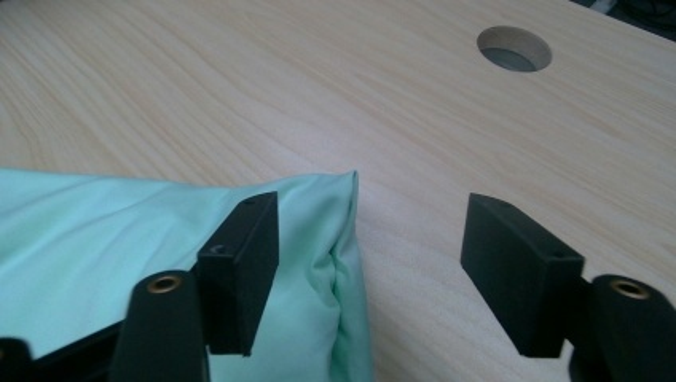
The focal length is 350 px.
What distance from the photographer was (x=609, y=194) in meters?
0.171

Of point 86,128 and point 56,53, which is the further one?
point 56,53

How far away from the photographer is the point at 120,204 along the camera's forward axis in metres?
0.162

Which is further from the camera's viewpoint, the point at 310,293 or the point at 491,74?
the point at 491,74

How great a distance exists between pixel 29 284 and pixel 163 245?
5.3 cm

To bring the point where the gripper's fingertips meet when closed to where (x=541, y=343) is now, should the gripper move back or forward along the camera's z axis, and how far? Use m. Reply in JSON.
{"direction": "back", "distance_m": 0.045}

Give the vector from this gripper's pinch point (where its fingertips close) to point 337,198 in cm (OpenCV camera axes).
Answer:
(-0.9, -0.3, 4.7)

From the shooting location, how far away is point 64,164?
17.3 cm

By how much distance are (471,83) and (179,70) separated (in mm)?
179

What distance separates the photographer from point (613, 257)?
0.154 metres

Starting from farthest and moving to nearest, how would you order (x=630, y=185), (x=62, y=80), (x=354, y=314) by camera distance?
(x=62, y=80) → (x=630, y=185) → (x=354, y=314)

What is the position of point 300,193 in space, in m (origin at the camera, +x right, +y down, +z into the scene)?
(-0.017, 0.001, 0.159)

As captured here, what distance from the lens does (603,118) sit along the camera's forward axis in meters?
0.200

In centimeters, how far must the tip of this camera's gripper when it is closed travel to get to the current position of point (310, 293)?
4.9

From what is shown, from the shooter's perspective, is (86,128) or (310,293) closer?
(310,293)

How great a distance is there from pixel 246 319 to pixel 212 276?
11mm

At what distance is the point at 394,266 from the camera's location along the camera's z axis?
5.87 inches

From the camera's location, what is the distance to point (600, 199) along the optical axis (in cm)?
17.0

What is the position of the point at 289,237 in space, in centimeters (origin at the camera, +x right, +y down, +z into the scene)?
(-2.0, 1.9, 14.3)

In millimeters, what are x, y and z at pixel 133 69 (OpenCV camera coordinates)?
(-126, -75, 212)

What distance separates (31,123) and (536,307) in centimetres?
24.5

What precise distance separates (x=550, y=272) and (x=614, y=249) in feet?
0.417

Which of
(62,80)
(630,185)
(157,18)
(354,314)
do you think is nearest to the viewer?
(354,314)

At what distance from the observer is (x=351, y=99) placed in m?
0.202

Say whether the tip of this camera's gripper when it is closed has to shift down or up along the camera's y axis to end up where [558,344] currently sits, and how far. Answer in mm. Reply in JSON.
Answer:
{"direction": "down", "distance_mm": 24}

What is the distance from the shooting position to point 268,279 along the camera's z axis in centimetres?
8.7

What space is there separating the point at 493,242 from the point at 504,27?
0.222 metres
